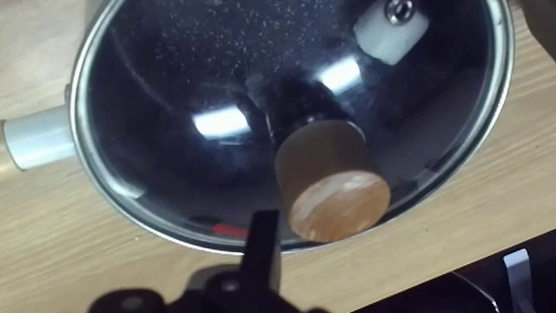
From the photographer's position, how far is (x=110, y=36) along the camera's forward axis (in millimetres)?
175

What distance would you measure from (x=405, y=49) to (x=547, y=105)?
0.719 feet

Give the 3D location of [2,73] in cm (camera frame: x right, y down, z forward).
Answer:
(-12.9, -3.9, 27.5)

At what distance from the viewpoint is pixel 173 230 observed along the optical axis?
0.239 meters

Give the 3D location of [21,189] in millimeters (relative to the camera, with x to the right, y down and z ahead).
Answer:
(-144, 19, 328)

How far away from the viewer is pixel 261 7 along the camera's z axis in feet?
0.584

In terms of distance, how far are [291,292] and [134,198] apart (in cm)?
27.0

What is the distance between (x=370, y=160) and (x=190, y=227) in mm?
94

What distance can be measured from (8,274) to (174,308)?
1.002 feet

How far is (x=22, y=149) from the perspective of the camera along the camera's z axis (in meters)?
0.212

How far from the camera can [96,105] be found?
19.2 centimetres

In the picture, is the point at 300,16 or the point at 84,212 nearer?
the point at 300,16

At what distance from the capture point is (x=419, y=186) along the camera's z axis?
0.245 metres

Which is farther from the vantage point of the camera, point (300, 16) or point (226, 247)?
point (226, 247)

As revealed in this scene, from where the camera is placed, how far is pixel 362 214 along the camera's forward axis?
0.183 meters

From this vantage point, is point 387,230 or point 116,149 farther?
point 387,230

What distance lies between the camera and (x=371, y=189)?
17.7 centimetres
